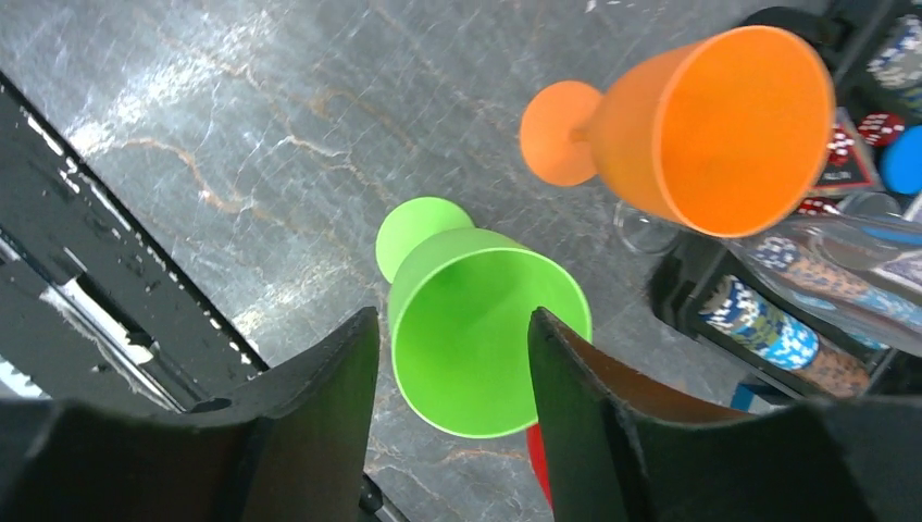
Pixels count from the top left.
> Which direction, right or left as seen by the camera, moves the green cup at 472,282 horizontally farther from the orange cup at 699,138?
Left
> A person faces the camera. To push the green cup at 472,282 toward the orange cup at 699,138, which way should they slide it, their left or right?
Left
